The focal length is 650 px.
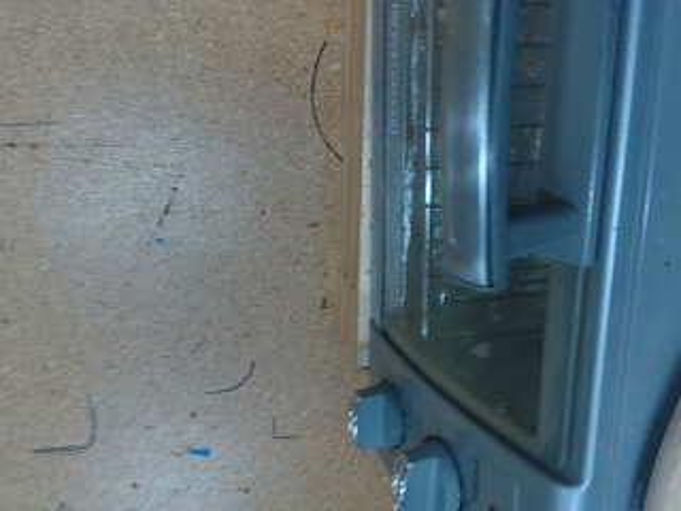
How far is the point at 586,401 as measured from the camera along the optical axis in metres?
0.231

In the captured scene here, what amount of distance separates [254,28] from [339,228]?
5.53 inches

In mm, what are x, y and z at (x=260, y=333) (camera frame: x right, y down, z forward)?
(-64, 57, 460)

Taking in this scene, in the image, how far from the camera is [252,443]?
0.482 m

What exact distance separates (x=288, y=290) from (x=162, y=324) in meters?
0.088

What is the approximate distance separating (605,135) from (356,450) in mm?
360

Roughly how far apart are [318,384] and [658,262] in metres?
0.307

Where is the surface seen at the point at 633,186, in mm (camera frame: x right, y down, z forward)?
(90, -21, 209)

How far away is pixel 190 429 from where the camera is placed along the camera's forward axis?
468mm

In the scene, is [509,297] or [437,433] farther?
[509,297]

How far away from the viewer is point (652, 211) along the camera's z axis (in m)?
0.211

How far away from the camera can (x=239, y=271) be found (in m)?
0.444

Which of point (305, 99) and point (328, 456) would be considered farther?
point (328, 456)

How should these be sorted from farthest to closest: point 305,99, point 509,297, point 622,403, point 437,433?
point 305,99, point 509,297, point 437,433, point 622,403

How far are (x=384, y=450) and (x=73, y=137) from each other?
0.870 feet

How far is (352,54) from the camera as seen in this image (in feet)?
1.303

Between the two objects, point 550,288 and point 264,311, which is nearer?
point 550,288

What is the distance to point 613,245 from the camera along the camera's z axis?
21.4 cm

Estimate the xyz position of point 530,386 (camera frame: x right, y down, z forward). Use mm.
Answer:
(80, 59, 289)

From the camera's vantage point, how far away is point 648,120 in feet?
0.669

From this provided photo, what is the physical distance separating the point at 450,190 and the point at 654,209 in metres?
0.070

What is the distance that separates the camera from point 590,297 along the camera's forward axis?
0.222 meters

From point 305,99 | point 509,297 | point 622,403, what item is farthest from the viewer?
point 305,99
